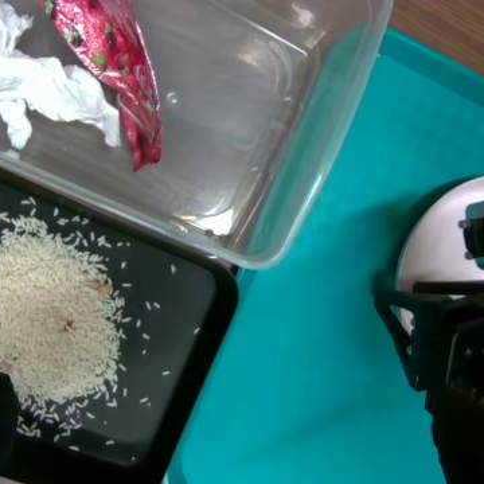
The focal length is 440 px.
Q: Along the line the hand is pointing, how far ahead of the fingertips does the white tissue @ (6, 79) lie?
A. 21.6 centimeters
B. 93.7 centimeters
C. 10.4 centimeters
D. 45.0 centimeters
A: A
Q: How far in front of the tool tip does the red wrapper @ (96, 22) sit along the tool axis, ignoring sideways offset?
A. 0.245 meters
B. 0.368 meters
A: A
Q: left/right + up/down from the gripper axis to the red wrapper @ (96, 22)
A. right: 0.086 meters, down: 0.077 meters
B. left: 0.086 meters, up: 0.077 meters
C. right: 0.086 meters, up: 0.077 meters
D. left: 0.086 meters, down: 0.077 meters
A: B
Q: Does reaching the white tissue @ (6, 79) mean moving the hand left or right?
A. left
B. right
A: A
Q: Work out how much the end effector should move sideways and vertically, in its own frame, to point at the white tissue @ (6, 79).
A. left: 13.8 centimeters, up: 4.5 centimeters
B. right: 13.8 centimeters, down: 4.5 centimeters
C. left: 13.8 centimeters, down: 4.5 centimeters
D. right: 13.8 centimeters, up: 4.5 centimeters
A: A
